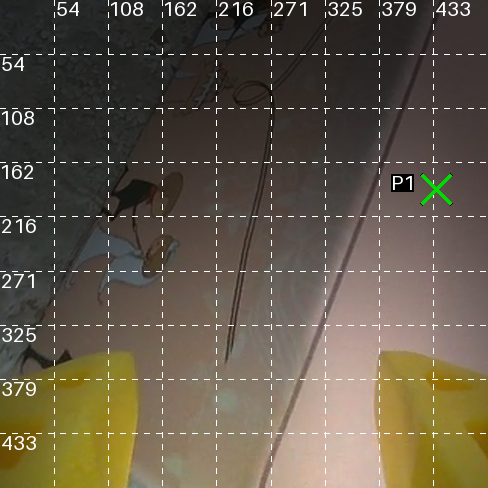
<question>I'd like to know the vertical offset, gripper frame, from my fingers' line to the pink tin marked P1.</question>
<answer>Should be 12 millimetres up.</answer>
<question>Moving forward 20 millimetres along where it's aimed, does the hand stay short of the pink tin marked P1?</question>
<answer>Yes</answer>
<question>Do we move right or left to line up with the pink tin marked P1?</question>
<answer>The answer is right.</answer>
